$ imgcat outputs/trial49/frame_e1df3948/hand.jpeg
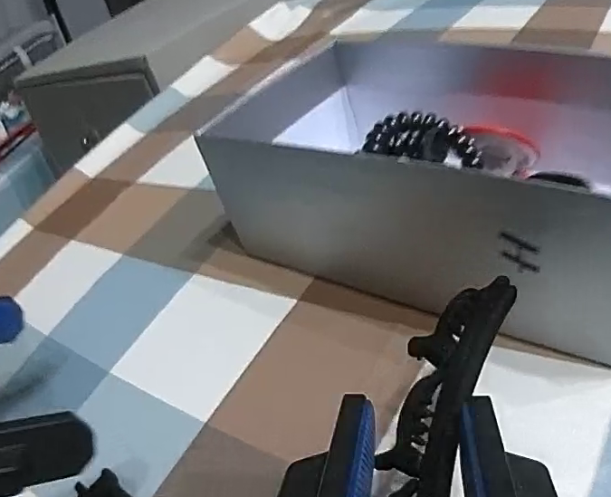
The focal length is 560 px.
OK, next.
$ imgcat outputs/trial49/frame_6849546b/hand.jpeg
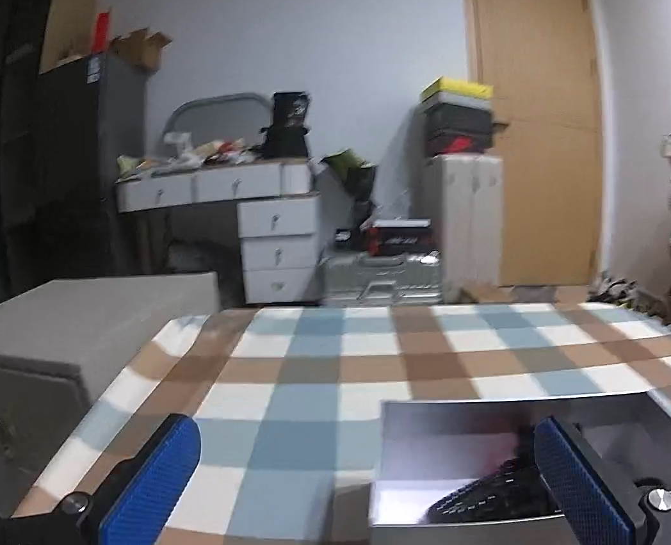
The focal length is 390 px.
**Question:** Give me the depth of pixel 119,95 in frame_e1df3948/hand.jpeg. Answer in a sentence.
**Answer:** The depth of pixel 119,95 in frame_e1df3948/hand.jpeg is 56.3 centimeters.

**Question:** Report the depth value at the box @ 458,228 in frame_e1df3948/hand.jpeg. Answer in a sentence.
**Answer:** The distance from the camera to the box @ 458,228 in frame_e1df3948/hand.jpeg comes out to 16.0 centimeters.

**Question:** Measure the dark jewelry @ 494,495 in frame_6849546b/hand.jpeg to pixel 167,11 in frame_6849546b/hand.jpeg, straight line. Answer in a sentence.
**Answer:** The actual distance between the dark jewelry @ 494,495 in frame_6849546b/hand.jpeg and pixel 167,11 in frame_6849546b/hand.jpeg is close to 269.5 centimeters.

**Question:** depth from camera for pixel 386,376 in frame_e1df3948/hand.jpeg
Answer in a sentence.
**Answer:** In camera coordinates, pixel 386,376 in frame_e1df3948/hand.jpeg has a depth of 18.2 centimeters.

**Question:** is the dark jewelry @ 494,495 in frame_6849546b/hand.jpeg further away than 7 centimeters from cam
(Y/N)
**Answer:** Y

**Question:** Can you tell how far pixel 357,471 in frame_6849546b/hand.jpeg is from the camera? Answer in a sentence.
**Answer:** By my estimate, pixel 357,471 in frame_6849546b/hand.jpeg is 24.1 centimeters from the camera.

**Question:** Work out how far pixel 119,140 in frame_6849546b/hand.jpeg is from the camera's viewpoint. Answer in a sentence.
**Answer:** The depth at pixel 119,140 in frame_6849546b/hand.jpeg is 175.1 centimeters.

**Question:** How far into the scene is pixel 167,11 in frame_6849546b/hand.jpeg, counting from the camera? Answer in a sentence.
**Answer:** The range from the camera to pixel 167,11 in frame_6849546b/hand.jpeg is 188.5 centimeters.

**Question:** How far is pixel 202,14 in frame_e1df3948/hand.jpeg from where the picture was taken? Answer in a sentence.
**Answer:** By my estimate, pixel 202,14 in frame_e1df3948/hand.jpeg is 57.5 centimeters from the camera.

